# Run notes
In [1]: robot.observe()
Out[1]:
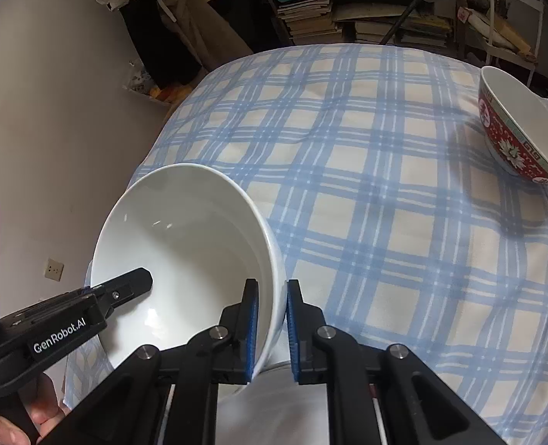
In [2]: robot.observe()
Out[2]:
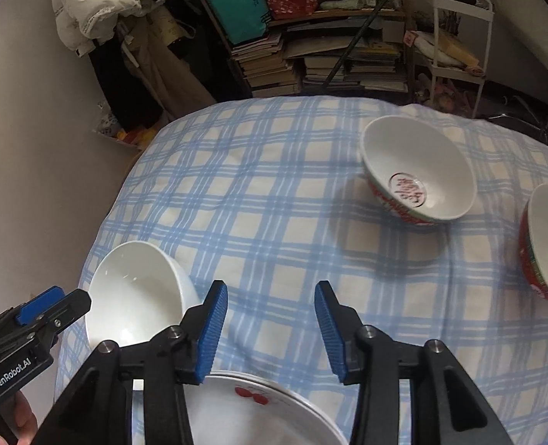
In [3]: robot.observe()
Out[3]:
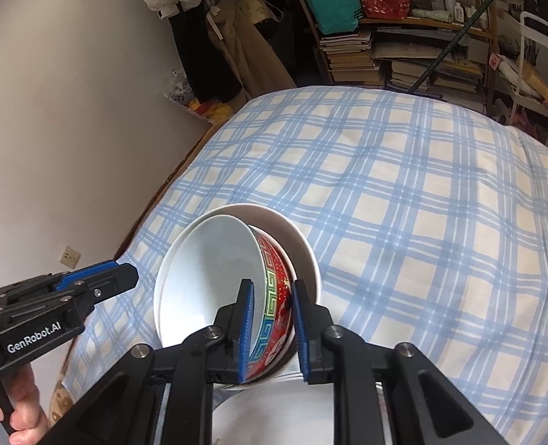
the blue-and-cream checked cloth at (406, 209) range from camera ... 190 mm
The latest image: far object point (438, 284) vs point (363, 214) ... point (363, 214)
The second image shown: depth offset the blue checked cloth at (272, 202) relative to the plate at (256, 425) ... 97 mm
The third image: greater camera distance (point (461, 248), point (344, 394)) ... point (461, 248)
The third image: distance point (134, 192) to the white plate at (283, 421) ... 1100 mm
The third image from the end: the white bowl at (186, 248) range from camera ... 164 mm
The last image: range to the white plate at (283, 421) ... 137 mm
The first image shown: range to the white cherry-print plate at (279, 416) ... 121 mm
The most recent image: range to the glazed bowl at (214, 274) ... 163 mm
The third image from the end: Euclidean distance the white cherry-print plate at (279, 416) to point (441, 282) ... 137 mm
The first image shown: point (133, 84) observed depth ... 717 mm
